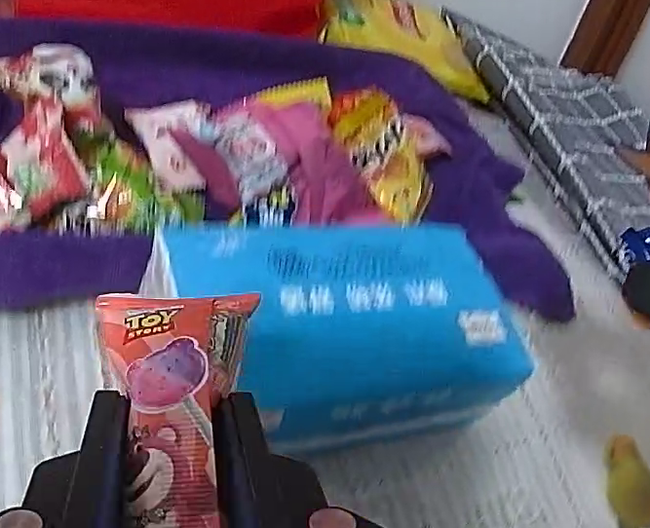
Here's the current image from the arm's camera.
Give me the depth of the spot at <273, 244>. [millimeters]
238 mm
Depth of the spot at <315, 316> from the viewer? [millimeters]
221 mm
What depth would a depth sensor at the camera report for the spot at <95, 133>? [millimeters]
255 mm
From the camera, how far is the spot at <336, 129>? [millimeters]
364 mm
